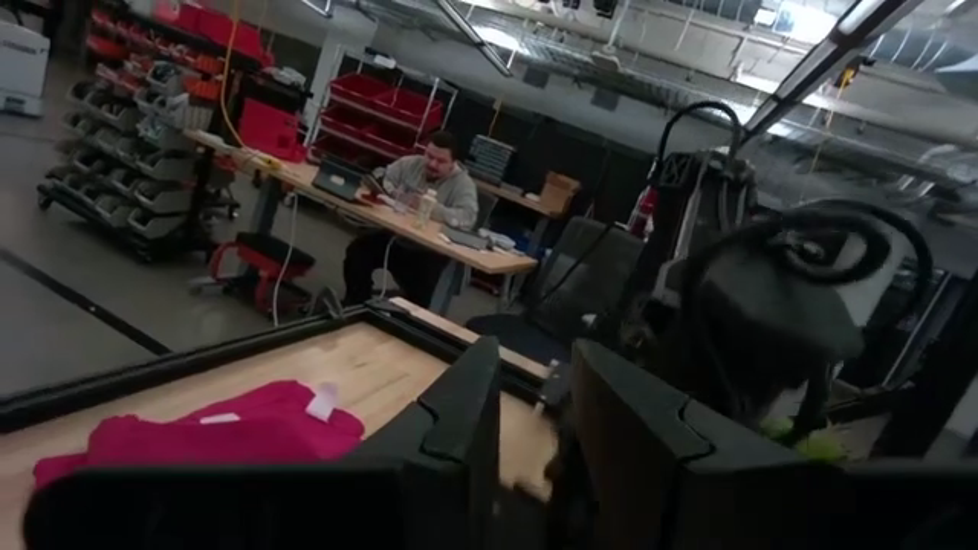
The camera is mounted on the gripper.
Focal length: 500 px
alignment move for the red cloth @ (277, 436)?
16.7cm left / 17.3cm down
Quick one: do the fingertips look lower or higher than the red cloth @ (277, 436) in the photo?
higher
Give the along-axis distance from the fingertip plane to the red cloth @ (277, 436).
20.0cm
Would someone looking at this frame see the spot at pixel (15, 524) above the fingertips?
no
